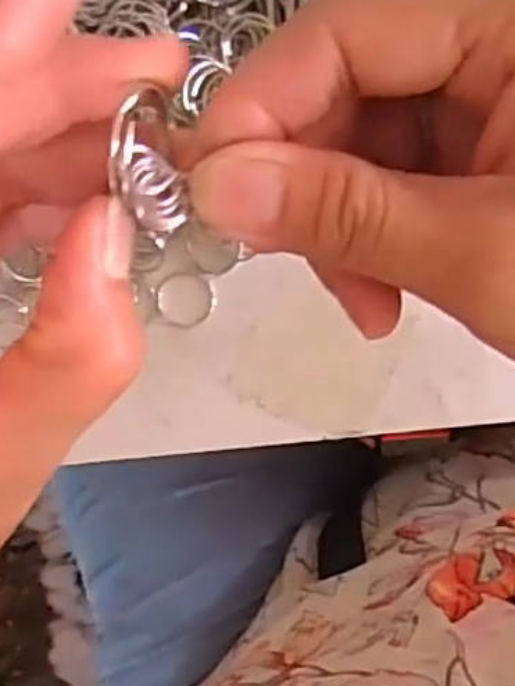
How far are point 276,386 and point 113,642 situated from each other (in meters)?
0.19

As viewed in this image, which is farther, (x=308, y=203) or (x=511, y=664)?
(x=511, y=664)

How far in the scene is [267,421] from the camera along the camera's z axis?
360 mm

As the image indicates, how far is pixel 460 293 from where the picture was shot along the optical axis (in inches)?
5.79

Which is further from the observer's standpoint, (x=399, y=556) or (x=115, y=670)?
(x=115, y=670)

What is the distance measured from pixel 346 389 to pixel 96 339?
8.60 inches

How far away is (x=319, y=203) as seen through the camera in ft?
0.50

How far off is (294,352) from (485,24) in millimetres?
226

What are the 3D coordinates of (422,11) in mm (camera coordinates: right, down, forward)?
(27, -55, 143)

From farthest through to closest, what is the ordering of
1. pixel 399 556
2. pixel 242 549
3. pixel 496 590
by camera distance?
pixel 242 549, pixel 399 556, pixel 496 590

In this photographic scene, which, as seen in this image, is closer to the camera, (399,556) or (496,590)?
(496,590)

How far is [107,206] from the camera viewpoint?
0.15 m

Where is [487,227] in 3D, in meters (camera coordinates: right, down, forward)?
(0.039, -0.019, 0.144)

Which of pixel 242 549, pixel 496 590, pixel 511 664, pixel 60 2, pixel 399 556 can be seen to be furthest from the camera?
pixel 242 549

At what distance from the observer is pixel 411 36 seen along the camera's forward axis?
5.70 inches

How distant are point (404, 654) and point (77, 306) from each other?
0.537 ft

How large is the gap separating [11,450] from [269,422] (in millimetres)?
212

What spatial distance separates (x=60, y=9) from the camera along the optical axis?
5.38 inches

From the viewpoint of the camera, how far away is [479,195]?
0.15 meters

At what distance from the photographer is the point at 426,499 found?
384 millimetres

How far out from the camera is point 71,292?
0.488 ft

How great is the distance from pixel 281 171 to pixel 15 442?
6.9cm

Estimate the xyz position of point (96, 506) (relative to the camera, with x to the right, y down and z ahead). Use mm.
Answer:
(-81, 83, 421)
